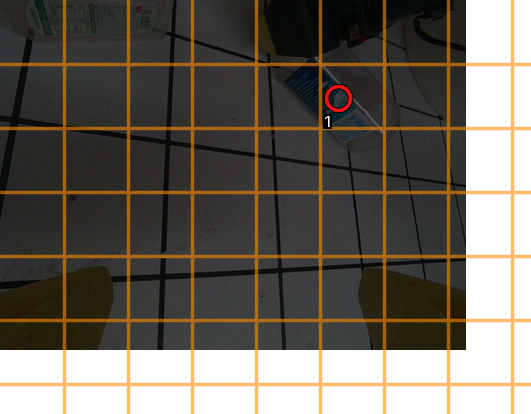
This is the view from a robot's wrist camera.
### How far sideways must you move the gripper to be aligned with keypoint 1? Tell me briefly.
Estimate: 0.098 meters right.

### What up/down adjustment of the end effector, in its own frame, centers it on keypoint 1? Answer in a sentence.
Offset is 0.018 meters up.

